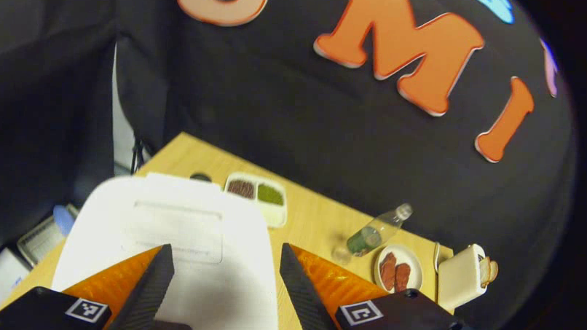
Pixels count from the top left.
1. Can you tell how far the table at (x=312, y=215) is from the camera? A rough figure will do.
approx. 0.62 m
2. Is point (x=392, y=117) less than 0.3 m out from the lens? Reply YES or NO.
NO
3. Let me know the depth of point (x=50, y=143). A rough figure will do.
approx. 0.45 m
